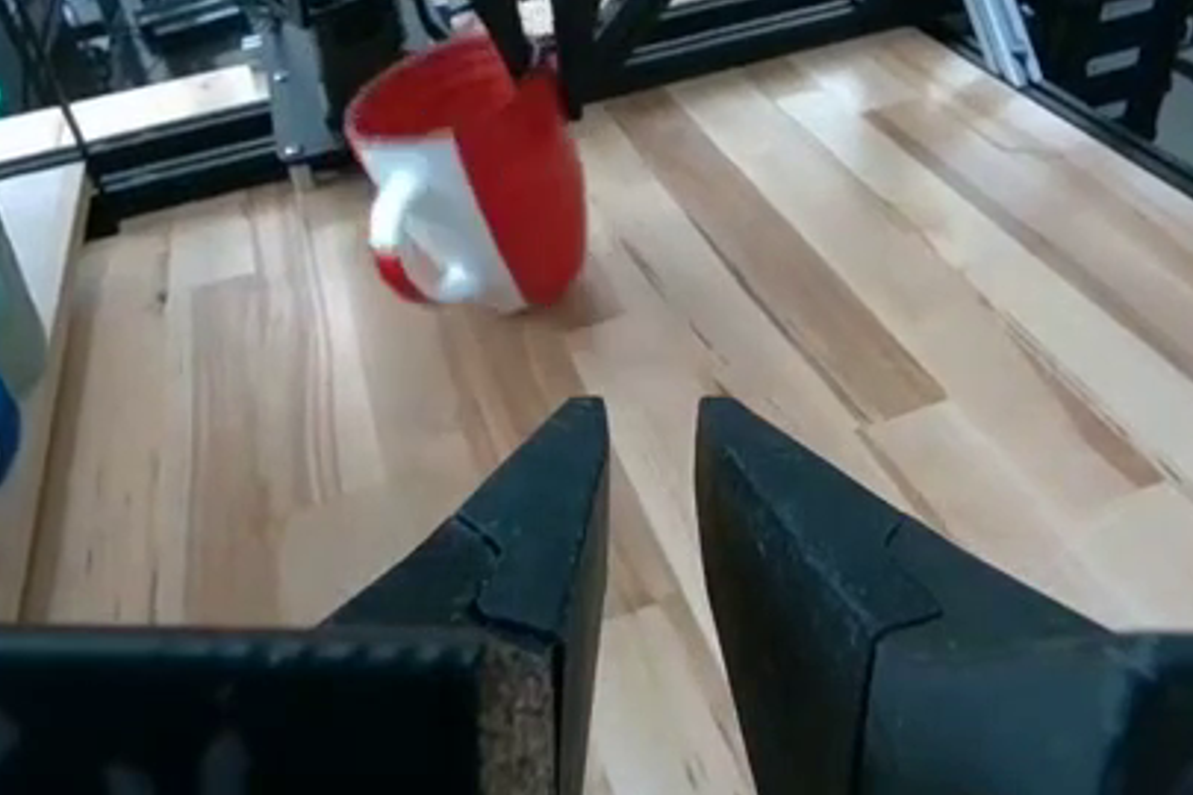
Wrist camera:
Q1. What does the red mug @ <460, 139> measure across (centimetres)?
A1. 8.6 centimetres

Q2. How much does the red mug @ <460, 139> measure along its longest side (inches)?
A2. 4.8 inches

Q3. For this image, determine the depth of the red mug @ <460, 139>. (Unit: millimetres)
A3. 373 millimetres

